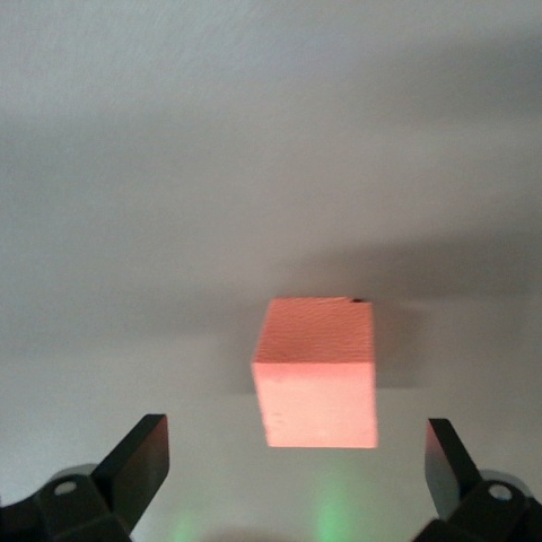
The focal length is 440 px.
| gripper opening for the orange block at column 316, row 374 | 6.2 centimeters |
